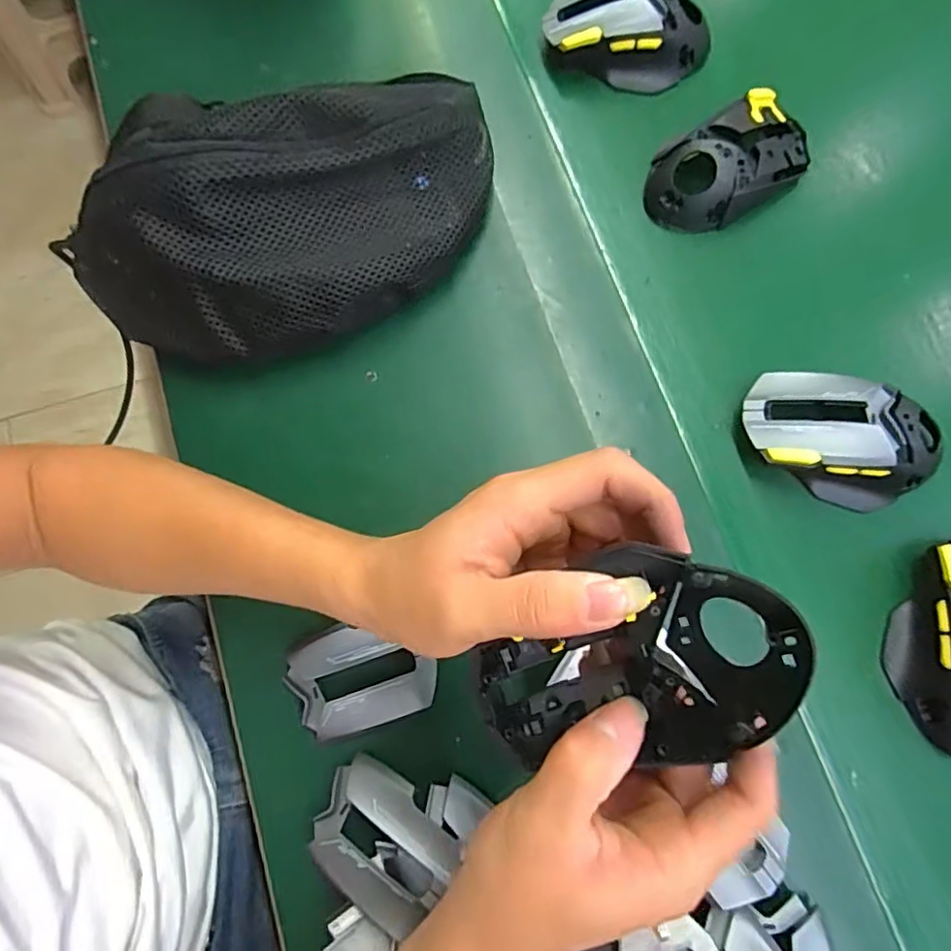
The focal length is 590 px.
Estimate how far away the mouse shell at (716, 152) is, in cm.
39.4
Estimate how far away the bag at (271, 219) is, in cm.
35.5
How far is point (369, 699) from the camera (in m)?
0.321
